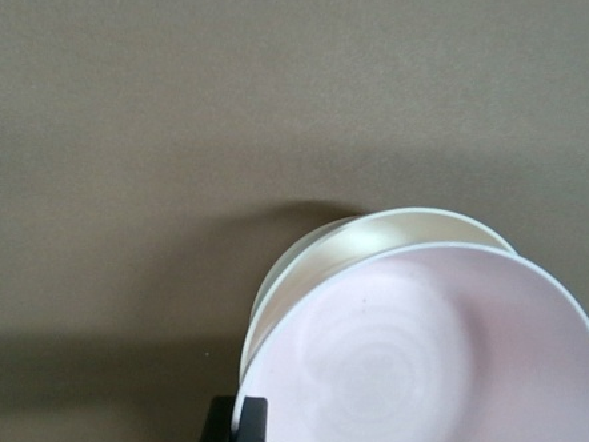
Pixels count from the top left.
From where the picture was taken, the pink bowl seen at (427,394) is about 20.9 cm away.
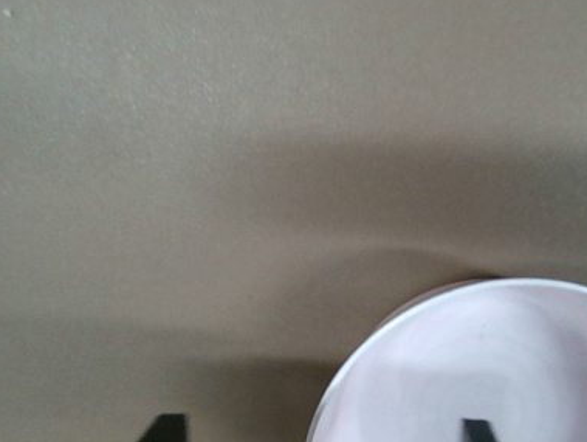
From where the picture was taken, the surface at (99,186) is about 20.7 cm away.
